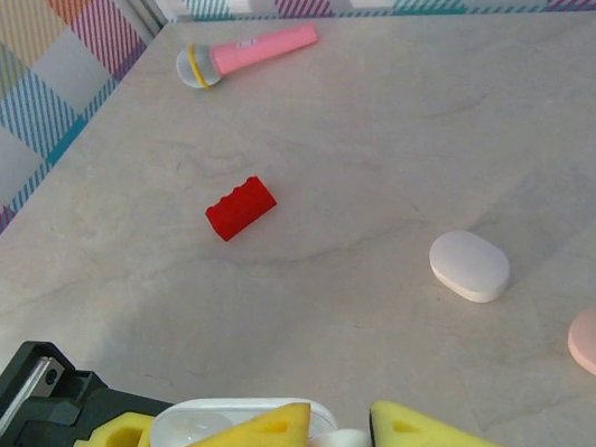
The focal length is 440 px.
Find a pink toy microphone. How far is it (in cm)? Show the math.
Location: (202, 65)
Endpoints: (177, 70), (300, 48)
Span in the image = sqrt((300 - 177)^2 + (70 - 48)^2) = 125 px
Actual span ≈ 15.5 cm
Distance = focal length * actual span / span in the image = 440 * 15.5 / 125 = 54.6 cm
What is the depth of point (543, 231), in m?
0.333
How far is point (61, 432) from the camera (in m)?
0.140
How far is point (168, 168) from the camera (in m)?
0.517
